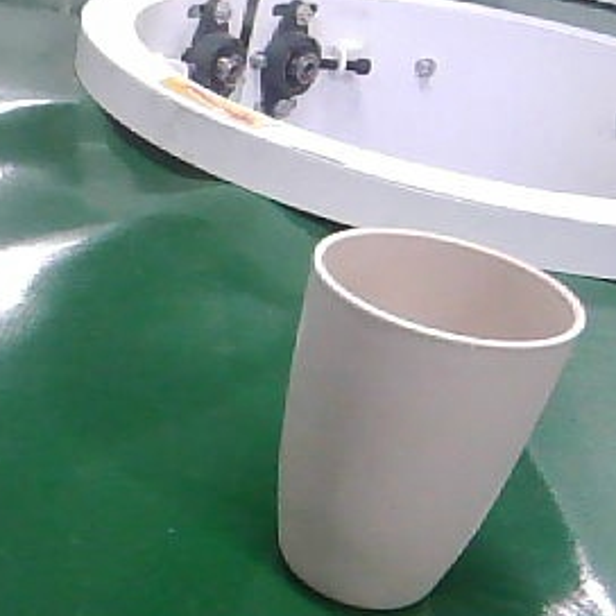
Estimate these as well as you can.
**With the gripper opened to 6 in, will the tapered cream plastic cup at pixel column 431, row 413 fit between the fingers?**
yes

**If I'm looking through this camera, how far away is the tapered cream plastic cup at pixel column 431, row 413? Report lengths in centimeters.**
approx. 29.8 cm

